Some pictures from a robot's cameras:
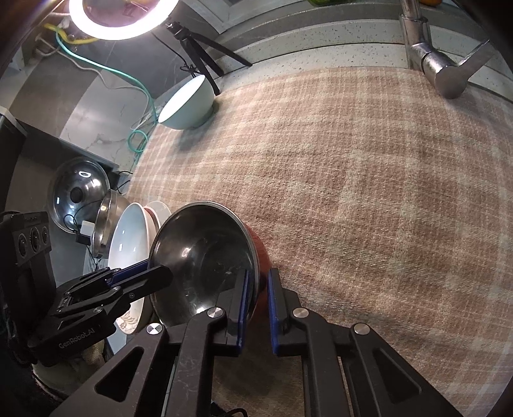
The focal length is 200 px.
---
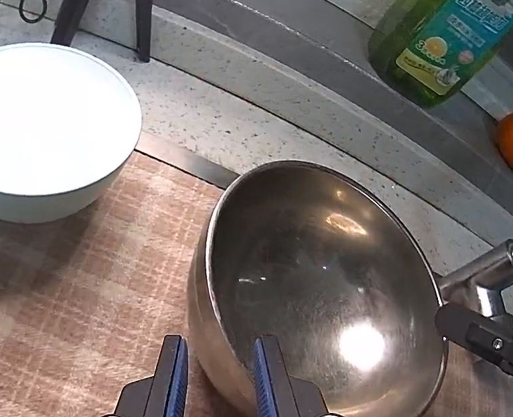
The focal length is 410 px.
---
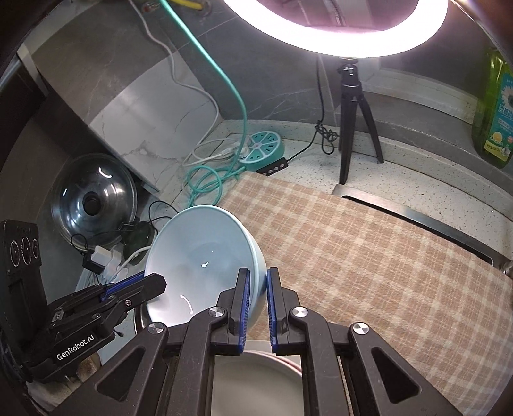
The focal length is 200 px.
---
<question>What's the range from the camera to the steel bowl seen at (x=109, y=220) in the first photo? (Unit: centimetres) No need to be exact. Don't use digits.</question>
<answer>Twenty-seven centimetres.</answer>
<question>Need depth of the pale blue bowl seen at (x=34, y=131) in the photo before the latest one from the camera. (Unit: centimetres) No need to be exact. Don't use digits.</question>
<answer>Seventeen centimetres.</answer>
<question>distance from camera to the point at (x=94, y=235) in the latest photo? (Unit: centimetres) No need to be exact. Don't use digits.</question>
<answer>Forty-six centimetres.</answer>
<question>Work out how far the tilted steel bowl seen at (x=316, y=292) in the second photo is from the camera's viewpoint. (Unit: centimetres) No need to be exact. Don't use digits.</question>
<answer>Twenty-one centimetres.</answer>
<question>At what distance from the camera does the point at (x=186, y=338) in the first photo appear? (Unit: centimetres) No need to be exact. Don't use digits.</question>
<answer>Six centimetres.</answer>
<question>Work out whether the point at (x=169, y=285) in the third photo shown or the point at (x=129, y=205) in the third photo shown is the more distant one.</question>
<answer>The point at (x=129, y=205) in the third photo shown.</answer>
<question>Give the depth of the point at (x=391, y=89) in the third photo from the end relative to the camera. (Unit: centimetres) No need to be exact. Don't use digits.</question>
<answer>Thirteen centimetres.</answer>
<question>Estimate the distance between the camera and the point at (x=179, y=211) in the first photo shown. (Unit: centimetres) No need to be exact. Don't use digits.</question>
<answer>Fifteen centimetres.</answer>
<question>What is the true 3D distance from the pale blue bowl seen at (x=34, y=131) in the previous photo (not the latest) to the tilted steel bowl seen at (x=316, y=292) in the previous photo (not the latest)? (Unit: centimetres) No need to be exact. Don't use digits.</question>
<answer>Sixteen centimetres.</answer>
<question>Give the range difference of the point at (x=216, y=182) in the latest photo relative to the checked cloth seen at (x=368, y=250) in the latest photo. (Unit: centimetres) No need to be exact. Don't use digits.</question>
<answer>Twenty-three centimetres.</answer>
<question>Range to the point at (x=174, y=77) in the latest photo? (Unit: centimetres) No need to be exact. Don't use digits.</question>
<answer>Thirty-seven centimetres.</answer>
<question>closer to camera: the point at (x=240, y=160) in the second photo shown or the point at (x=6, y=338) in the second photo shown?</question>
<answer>The point at (x=6, y=338) in the second photo shown.</answer>
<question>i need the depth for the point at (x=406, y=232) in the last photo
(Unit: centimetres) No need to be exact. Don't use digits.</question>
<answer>Twenty-two centimetres.</answer>
